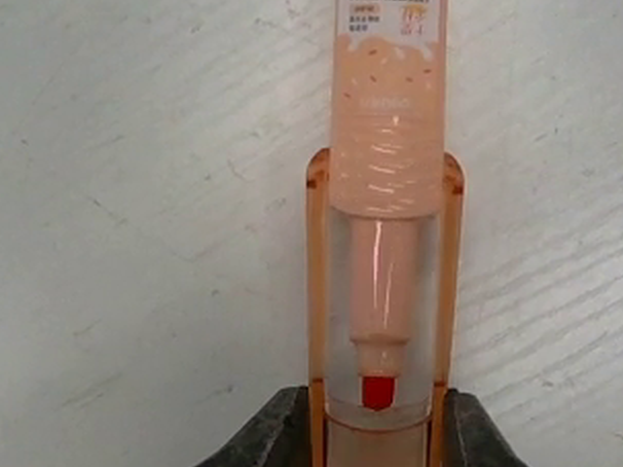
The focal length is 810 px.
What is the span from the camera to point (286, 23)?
153 mm

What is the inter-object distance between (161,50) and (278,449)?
0.079m

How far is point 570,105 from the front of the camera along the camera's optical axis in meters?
0.151

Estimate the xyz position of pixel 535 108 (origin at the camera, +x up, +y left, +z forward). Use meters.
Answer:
(0.024, -0.042, 0.151)

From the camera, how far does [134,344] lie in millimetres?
157

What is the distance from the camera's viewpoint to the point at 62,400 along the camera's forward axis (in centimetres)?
15.8

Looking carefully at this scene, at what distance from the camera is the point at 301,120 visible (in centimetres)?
15.4

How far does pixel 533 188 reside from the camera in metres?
0.152

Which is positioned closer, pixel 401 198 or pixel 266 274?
pixel 401 198

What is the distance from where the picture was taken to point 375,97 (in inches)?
5.35

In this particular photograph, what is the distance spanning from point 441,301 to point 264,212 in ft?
0.122

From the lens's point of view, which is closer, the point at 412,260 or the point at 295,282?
the point at 412,260

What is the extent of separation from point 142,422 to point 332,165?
6.3 cm

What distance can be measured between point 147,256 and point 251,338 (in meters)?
0.025

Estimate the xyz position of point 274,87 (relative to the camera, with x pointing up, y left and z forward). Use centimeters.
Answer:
(2.6, 0.6, 15.4)

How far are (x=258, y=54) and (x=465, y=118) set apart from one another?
40 mm

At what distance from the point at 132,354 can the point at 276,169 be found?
4.5cm

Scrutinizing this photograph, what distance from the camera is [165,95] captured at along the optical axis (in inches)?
6.09

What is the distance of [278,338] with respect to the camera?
6.13 inches

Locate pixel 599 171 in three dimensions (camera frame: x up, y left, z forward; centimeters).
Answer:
(1.2, -5.5, 15.1)

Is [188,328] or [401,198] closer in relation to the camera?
[401,198]
